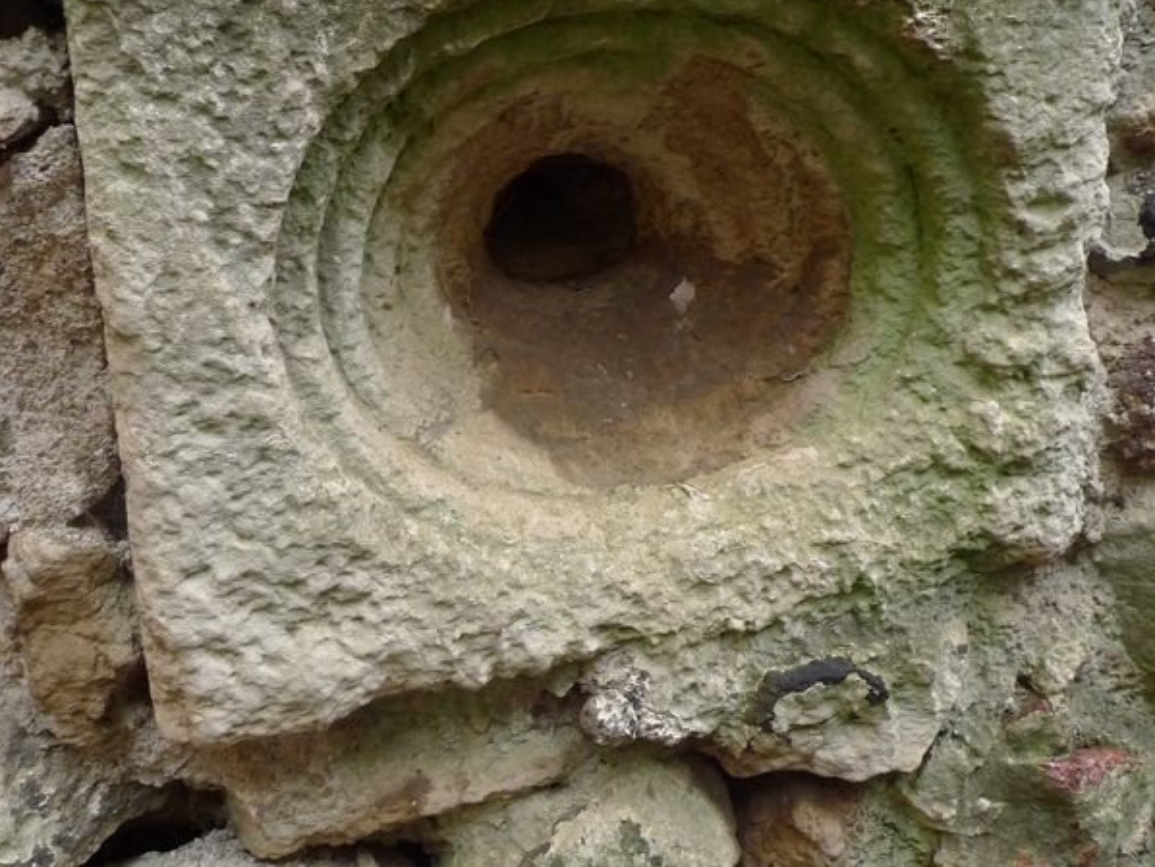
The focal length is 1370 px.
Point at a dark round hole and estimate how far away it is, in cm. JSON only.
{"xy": [561, 221], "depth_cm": 71.2}
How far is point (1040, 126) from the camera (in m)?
0.57
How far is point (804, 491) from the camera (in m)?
0.60
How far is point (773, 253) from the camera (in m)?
0.65
